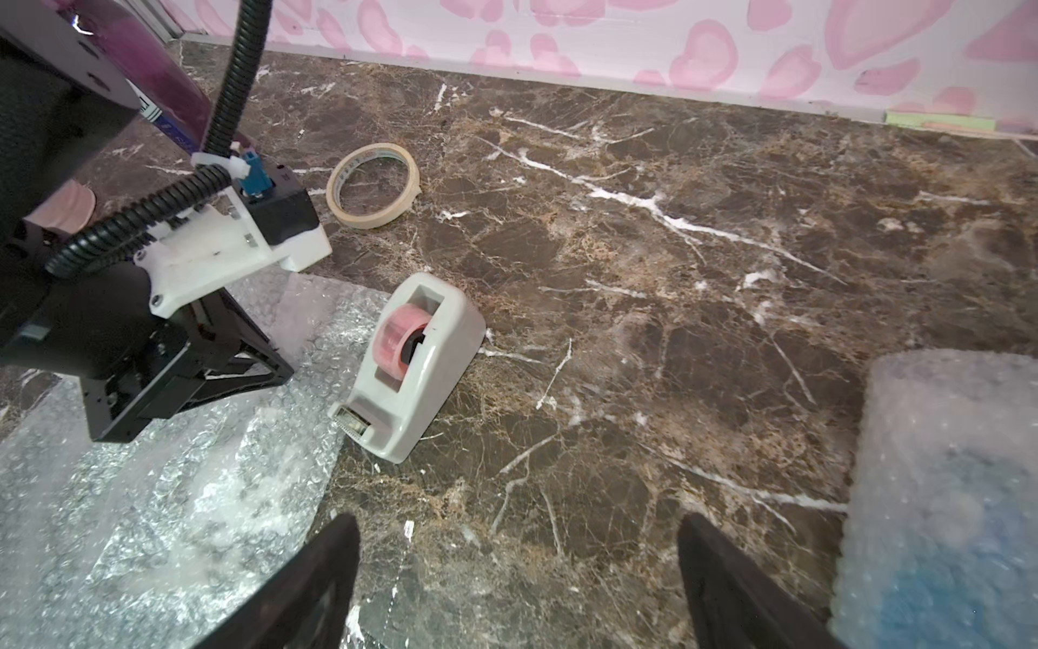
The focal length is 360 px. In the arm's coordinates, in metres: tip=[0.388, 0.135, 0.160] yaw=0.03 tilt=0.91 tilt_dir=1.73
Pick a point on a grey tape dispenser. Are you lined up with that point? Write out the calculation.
Grey tape dispenser: at (416, 359)
Where the gripper would land if it went straight down: (554, 517)
Gap right in the picture ≈ -0.084 m
Gap up in the picture ≈ 0.087 m
Picture right, in the arm's axes = (cos(yaw), sin(yaw)) = (cos(0.03), sin(0.03)) = (1.000, 0.030)
Picture up, in the arm's axes = (-sin(yaw), cos(yaw)) = (-0.030, 1.000)
Move = gap right * picture right + gap up * picture up = -0.084 * (1.000, 0.030) + 0.087 * (-0.030, 1.000) = (-0.087, 0.084) m
Goal = tip + move = (0.388, 0.135) + (-0.087, 0.084) = (0.301, 0.219) m
Length of the move = sqrt((-0.087)^2 + 0.084^2) = 0.121 m
Lined up (within 0.02 m)? 0.121 >= 0.02, so no
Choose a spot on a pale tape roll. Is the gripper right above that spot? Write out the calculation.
Pale tape roll: at (373, 185)
Where the gripper would land if it went straight down: (554, 517)
Gap right in the picture ≈ -0.171 m
Gap up in the picture ≈ 0.276 m
Picture right, in the arm's axes = (cos(yaw), sin(yaw)) = (cos(0.03), sin(0.03)) = (1.000, 0.030)
Picture up, in the arm's axes = (-sin(yaw), cos(yaw)) = (-0.030, 1.000)
Move = gap right * picture right + gap up * picture up = -0.171 * (1.000, 0.030) + 0.276 * (-0.030, 1.000) = (-0.179, 0.271) m
Goal = tip + move = (0.388, 0.135) + (-0.179, 0.271) = (0.209, 0.406) m
Length of the move = sqrt((-0.179)^2 + 0.271^2) = 0.325 m
Lined up (within 0.02 m)? 0.325 >= 0.02, so no
